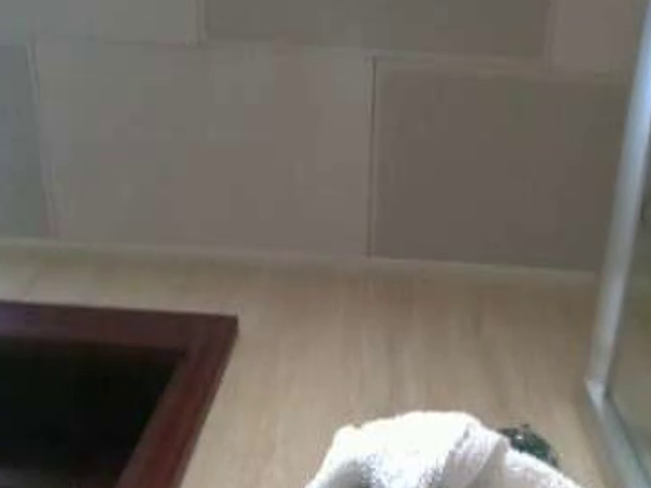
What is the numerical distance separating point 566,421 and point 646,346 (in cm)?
13.2

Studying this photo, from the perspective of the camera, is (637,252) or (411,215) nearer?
(637,252)

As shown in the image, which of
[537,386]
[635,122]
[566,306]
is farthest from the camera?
[566,306]

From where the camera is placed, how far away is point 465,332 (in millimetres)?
991

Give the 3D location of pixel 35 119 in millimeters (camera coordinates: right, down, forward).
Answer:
(-536, -171, 1159)

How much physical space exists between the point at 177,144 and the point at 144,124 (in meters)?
0.06

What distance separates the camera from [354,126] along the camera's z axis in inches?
44.23

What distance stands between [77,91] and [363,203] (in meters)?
0.55

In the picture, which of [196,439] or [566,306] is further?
[566,306]

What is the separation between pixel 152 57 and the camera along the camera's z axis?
111.8 cm

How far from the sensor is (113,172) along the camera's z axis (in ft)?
3.86

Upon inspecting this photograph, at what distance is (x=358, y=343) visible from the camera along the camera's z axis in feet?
3.15

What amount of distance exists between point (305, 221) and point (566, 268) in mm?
516

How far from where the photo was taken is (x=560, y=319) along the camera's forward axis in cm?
102.9

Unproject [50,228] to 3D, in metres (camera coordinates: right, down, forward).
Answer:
(-0.541, -0.020, 1.214)

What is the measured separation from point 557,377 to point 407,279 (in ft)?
1.14

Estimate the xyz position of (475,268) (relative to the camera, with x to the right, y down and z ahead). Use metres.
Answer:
(0.298, 0.036, 1.160)

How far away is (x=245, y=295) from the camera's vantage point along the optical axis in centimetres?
108.4

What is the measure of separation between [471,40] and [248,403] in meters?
0.61

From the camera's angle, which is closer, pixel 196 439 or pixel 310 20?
pixel 196 439

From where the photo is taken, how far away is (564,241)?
1114mm

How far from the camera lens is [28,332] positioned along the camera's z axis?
0.93 meters

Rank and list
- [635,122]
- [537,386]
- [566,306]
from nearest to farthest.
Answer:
[635,122] < [537,386] < [566,306]
